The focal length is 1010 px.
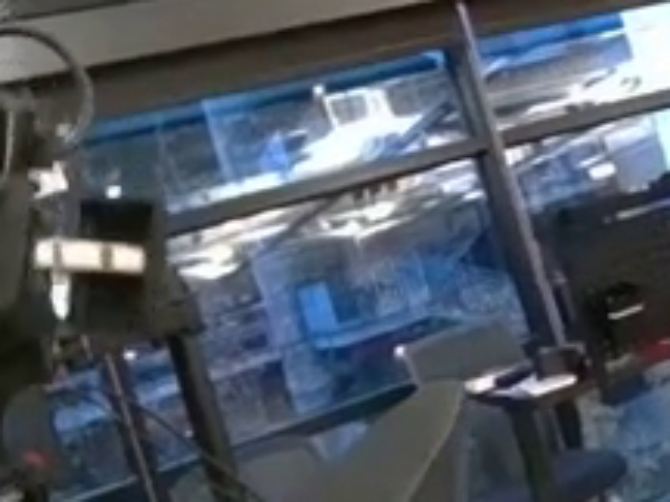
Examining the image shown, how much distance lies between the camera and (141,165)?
3858mm

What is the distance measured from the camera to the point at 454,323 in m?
4.038

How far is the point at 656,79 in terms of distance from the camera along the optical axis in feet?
14.130

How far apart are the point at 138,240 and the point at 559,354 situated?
222.0 cm

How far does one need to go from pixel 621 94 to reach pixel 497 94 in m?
0.586

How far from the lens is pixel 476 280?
4.072 m

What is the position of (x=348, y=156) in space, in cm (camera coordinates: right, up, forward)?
(7.5, 37.1, 400.3)

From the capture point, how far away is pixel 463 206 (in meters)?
4.082

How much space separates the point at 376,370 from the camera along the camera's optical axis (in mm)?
3961

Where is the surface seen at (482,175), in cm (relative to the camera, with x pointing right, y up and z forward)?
(61.9, 31.5, 411.4)

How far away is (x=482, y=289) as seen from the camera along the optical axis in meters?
4.066

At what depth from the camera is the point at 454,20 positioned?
13.373 feet

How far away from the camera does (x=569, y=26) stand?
424.0 cm

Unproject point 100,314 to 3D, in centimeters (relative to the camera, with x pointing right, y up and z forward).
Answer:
(-10.2, -2.9, 48.5)
